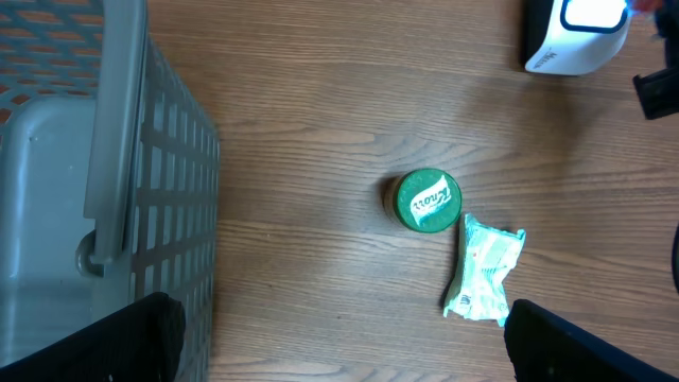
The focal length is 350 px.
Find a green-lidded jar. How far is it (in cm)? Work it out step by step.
Pixel: (422, 196)
Opposite edges: (423, 169), (423, 231)
Apparent size = 231 - 169 = 62 px
Physical size ~ 6.1 cm
Depth = focal length * physical size / apparent size = 350 * 6.1 / 62 = 34.4 cm
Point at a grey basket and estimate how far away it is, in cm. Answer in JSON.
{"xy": [109, 142], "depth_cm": 14.8}
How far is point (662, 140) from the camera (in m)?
0.44
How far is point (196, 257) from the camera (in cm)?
30.3
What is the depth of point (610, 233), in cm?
43.1
